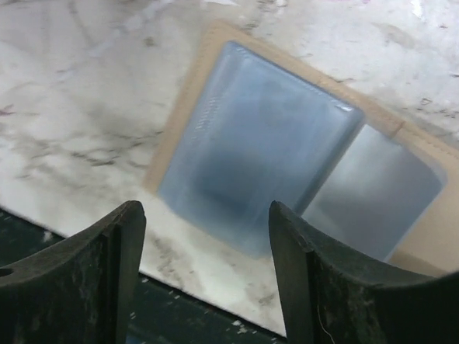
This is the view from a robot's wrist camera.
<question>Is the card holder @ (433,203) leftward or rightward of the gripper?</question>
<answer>Pretty sure it's right.</answer>
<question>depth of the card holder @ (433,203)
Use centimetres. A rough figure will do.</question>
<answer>Approximately 16 cm.</answer>
